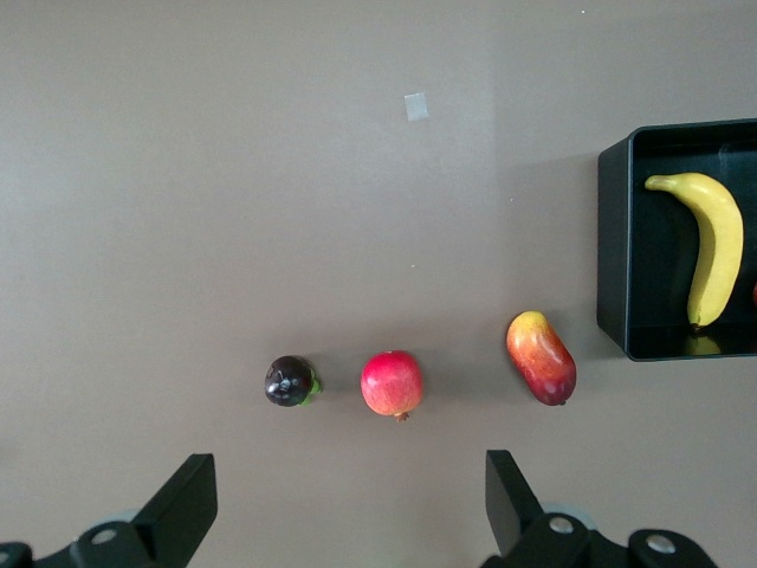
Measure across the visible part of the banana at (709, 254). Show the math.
Real size ≈ 16.2 cm
Opposite edges: (683, 172), (726, 304)
Size in pixels = √((726 − 683)² + (304 − 172)²) = 139 px
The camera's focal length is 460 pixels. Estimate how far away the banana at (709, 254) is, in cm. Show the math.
Depth = focal length × real size / size in pixels = 460 × 16.2 / 139 = 53.6 cm
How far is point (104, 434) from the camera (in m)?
0.638
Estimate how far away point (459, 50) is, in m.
0.536
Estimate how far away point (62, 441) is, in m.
0.644
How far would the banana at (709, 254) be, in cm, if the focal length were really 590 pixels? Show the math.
Depth = focal length × real size / size in pixels = 590 × 16.2 / 139 = 68.8 cm
